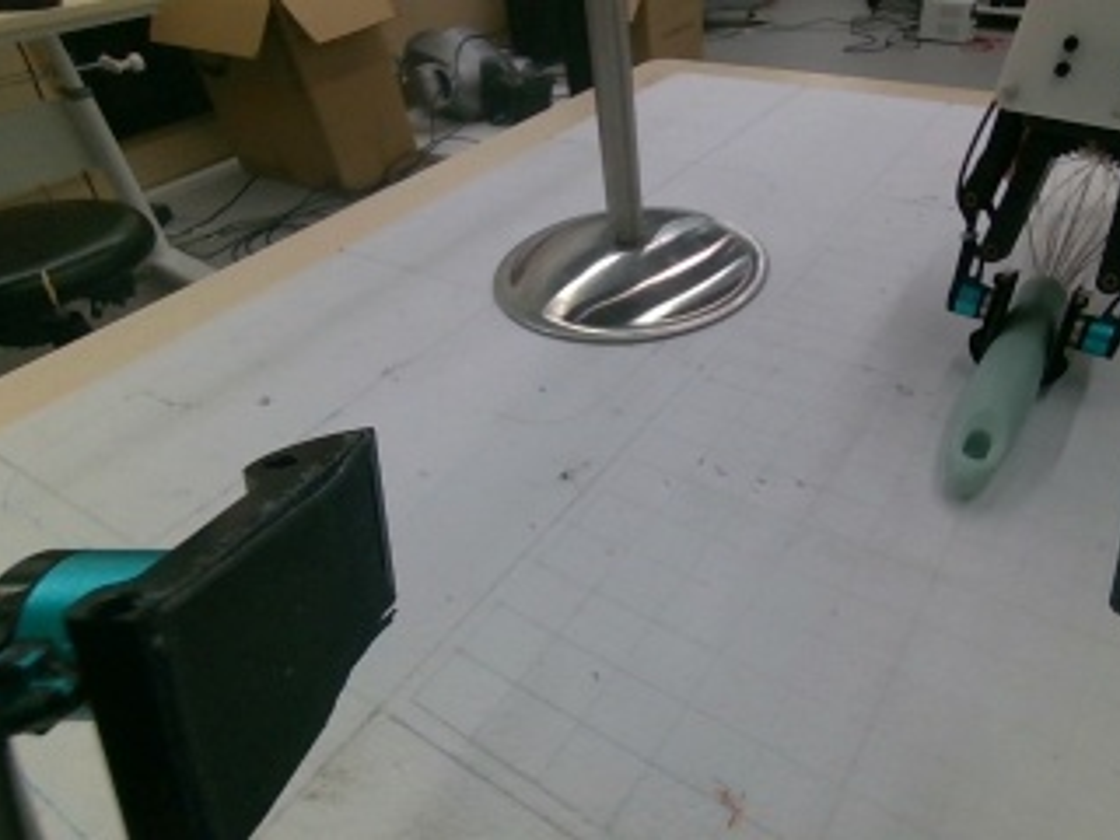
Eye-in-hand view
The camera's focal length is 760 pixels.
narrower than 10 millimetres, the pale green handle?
no

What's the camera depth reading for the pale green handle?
285 millimetres

